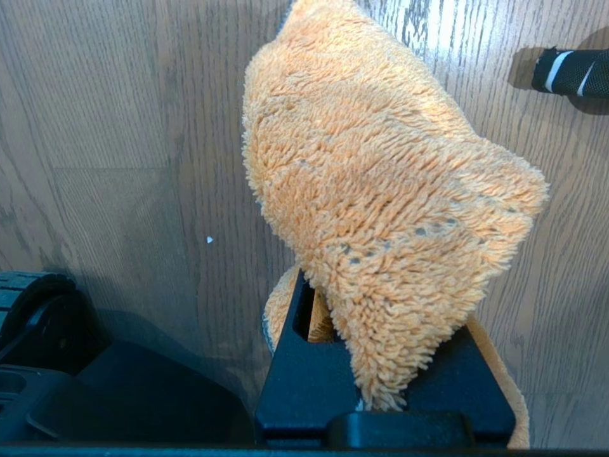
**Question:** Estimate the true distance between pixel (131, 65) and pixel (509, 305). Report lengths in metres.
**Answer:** They're about 0.475 metres apart.

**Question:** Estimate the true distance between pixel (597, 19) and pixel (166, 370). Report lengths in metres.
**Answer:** They're about 0.578 metres apart.

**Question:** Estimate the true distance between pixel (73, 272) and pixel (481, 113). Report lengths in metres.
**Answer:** They're about 0.480 metres apart.

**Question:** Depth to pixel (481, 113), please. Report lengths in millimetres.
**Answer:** 379 millimetres.

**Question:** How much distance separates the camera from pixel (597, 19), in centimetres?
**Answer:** Its depth is about 34.0 centimetres.

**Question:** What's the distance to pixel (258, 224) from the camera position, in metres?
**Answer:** It's 0.445 metres away.

